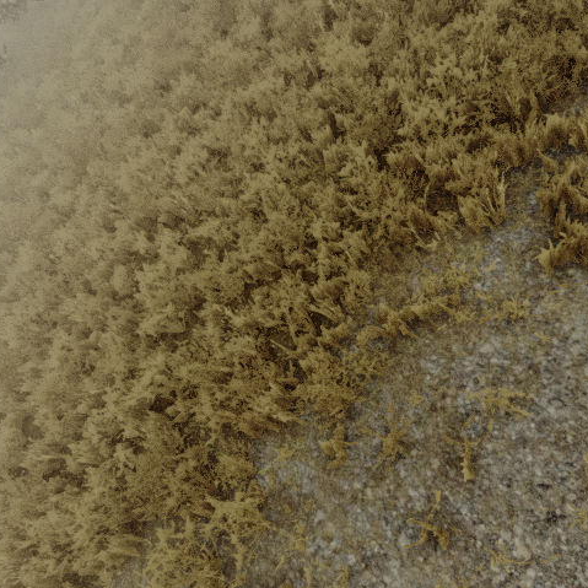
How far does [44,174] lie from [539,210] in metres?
8.84

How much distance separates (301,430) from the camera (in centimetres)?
386

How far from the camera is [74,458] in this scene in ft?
16.4

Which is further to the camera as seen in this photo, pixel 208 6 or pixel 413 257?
pixel 208 6

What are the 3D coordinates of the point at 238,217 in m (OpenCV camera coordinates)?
(-0.75, -1.06, 5.31)

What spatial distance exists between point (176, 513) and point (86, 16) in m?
13.1

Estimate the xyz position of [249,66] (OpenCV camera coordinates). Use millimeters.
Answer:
(-704, -3664, 6054)

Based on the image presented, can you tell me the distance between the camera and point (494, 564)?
2.86 metres

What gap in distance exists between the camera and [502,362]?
10.7ft

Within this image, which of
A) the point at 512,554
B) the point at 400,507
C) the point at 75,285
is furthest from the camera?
the point at 75,285

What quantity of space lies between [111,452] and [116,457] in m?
0.17

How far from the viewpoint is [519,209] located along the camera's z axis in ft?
12.0

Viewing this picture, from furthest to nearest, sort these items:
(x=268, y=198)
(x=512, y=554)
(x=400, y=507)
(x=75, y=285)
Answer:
(x=75, y=285), (x=268, y=198), (x=400, y=507), (x=512, y=554)

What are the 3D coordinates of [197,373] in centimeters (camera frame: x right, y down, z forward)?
(-102, 82, 424)

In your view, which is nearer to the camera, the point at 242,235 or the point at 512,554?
the point at 512,554

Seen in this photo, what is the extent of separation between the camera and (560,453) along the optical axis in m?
2.90

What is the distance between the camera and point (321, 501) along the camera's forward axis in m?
3.53

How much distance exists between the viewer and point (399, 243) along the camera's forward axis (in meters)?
4.25

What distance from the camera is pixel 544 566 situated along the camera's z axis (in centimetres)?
274

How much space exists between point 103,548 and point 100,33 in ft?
36.4

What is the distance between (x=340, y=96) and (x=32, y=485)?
6331mm

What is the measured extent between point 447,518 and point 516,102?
13.0 ft

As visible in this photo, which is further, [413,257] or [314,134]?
[314,134]
